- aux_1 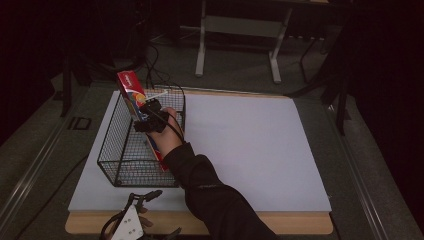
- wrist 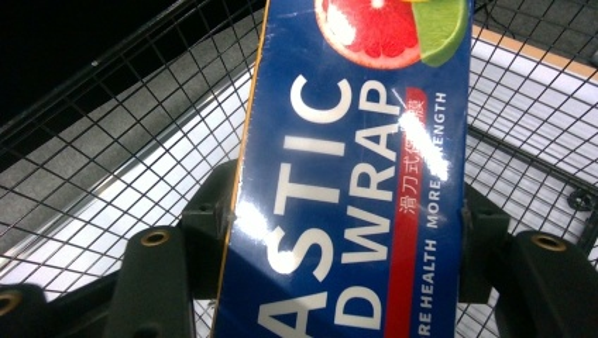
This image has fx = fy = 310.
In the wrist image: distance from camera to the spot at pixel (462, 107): 0.065 meters
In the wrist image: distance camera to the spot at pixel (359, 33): 0.067 meters
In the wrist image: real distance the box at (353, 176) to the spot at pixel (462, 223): 0.024 meters
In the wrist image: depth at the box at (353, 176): 0.063 meters
